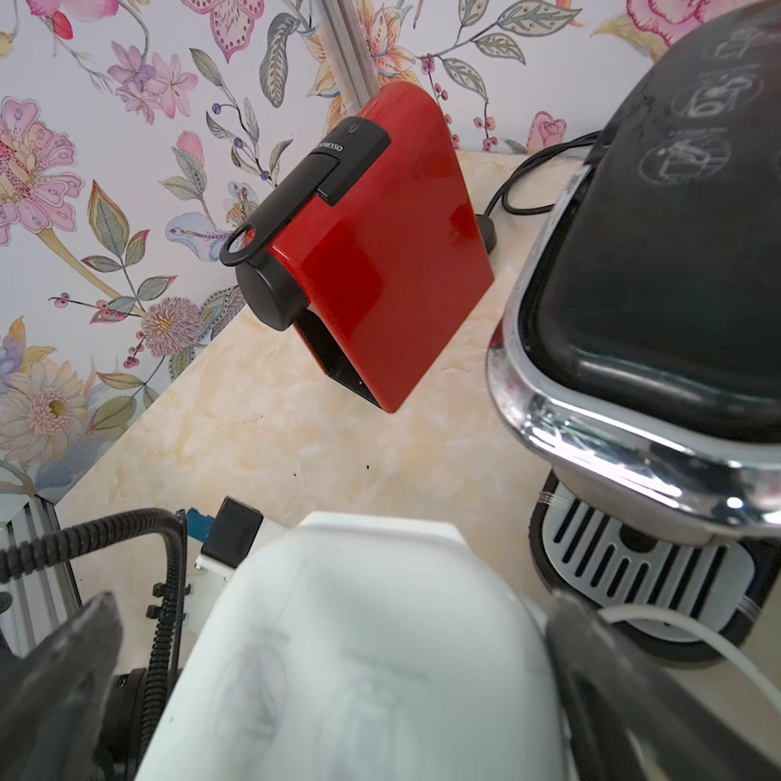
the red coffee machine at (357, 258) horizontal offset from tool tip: Right by 0.016 m
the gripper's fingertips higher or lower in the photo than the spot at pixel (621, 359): Lower
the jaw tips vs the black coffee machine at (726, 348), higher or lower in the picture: Lower
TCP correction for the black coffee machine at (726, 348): Right by 0.090 m and up by 0.048 m
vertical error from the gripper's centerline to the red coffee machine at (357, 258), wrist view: Up by 0.013 m
